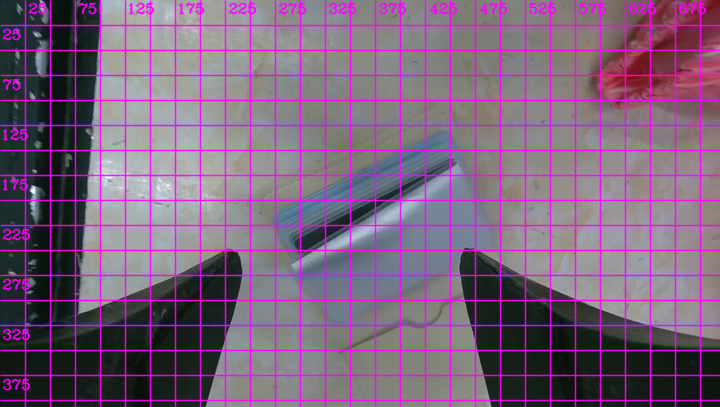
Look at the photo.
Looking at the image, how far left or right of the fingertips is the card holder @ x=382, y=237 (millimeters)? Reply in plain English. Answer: 15 millimeters to the right to line up with the card holder @ x=382, y=237.
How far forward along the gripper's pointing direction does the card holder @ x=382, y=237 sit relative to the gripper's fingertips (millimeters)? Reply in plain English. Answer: Estimated 20 millimeters.
